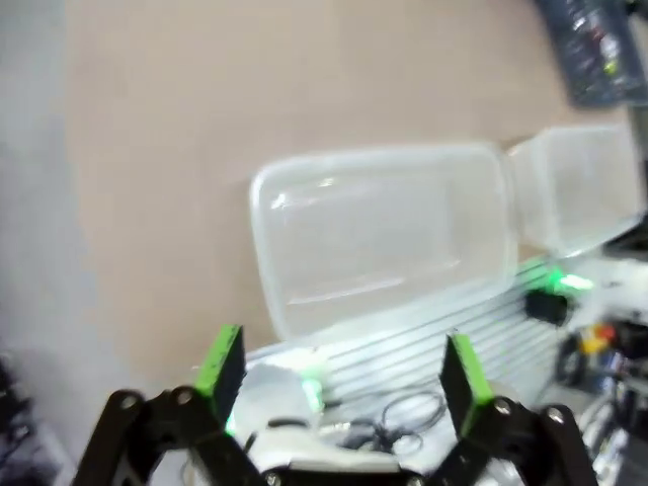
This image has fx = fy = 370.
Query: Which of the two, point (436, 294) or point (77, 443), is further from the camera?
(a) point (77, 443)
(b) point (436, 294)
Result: (a)
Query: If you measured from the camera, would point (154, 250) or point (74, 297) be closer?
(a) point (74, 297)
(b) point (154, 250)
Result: (b)
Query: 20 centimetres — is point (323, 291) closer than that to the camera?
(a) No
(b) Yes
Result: (a)
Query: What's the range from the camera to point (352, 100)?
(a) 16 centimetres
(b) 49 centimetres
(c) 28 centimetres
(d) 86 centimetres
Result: (b)
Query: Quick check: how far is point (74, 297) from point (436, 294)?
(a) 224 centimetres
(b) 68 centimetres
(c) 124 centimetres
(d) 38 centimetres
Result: (c)
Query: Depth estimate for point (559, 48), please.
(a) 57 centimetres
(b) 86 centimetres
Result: (a)
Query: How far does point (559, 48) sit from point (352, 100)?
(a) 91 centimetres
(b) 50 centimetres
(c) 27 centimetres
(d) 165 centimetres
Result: (b)
